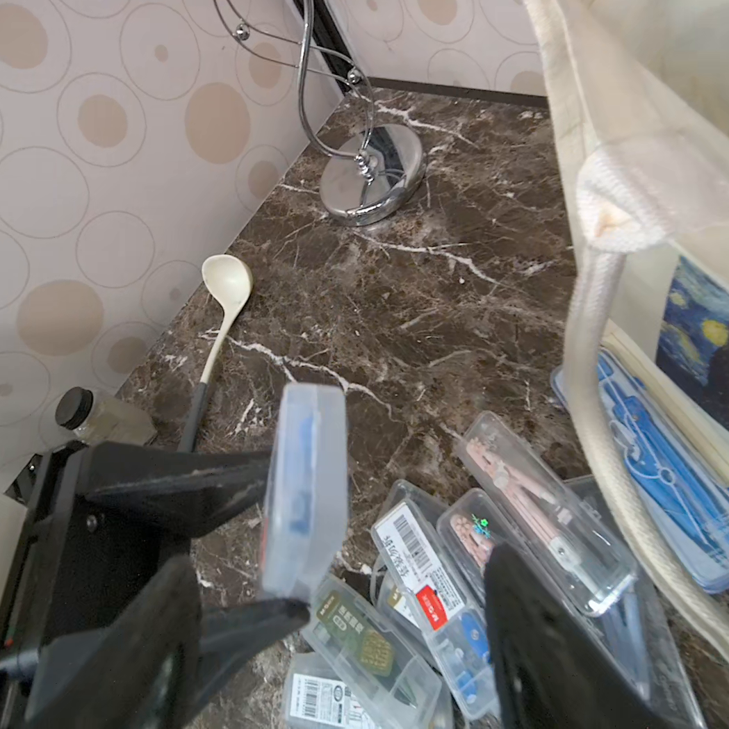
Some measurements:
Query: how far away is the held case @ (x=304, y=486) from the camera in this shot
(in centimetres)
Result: 11.4 cm.
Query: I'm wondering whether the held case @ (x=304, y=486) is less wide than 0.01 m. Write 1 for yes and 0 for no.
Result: 0
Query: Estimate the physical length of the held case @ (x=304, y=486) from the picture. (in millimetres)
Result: 62 mm.
